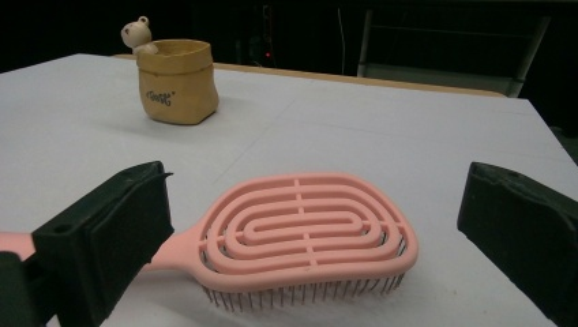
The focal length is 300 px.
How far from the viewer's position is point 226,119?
1.116 ft

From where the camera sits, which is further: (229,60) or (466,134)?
(229,60)

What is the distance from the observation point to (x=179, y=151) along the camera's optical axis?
11.05 inches

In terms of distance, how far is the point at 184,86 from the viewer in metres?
0.30

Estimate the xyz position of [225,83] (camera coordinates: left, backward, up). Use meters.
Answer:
(0.094, -0.447, 0.122)

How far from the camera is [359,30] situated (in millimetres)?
1589

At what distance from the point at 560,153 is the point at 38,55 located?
1533 mm

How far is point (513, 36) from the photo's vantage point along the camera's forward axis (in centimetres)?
129.8

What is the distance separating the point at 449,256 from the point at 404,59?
5.290 feet

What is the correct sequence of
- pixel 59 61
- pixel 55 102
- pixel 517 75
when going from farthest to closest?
pixel 517 75 → pixel 59 61 → pixel 55 102

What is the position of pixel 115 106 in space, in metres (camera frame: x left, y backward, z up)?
(0.220, -0.375, 0.073)

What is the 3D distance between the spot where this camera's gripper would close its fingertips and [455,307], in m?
0.10

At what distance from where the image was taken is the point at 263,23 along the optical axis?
1914mm

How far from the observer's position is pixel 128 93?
1.365ft

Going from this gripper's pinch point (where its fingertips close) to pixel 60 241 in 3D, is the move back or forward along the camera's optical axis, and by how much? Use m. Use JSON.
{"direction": "back", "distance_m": 0.056}

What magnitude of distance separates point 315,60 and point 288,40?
22.8 cm

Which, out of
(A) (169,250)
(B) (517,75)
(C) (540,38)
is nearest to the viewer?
(A) (169,250)

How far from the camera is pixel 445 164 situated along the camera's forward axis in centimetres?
25.5

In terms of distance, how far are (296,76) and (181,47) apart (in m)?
0.22

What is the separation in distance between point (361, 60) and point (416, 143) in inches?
57.40

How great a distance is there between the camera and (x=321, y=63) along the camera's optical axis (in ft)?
5.82

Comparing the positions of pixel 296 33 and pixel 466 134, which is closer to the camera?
pixel 466 134

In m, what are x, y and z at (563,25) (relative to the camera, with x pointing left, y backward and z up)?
(-1.162, -1.244, 0.587)

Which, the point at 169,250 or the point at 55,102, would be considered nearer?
the point at 169,250

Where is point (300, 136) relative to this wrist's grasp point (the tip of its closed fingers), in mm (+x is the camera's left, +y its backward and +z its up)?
(-4, -189, 36)

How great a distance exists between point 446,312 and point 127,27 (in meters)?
0.34

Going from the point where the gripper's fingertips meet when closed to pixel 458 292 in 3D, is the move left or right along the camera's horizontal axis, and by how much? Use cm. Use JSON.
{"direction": "right", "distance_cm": 8.1}
